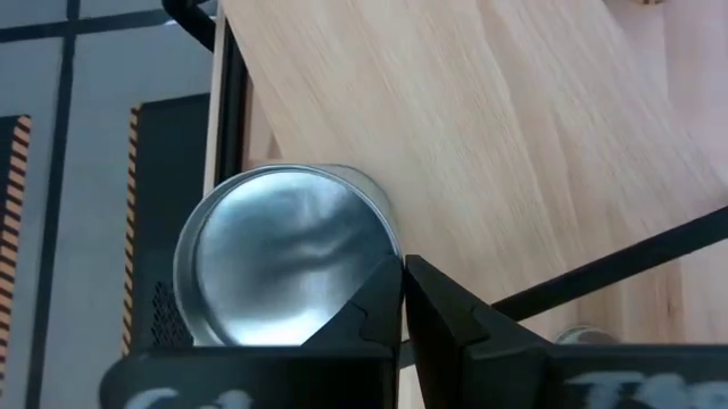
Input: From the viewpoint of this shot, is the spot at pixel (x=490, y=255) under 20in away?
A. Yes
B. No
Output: A
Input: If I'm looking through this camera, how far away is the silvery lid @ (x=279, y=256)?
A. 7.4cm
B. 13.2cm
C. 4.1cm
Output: B
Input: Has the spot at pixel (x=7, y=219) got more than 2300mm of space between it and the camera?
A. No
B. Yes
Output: A
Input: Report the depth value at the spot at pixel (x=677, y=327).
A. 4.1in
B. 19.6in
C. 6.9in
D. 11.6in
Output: D
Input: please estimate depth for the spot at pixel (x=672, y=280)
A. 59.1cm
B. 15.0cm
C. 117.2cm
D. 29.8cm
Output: D
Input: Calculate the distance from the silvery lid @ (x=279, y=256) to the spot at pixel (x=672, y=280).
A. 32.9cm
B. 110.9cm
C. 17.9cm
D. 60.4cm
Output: A
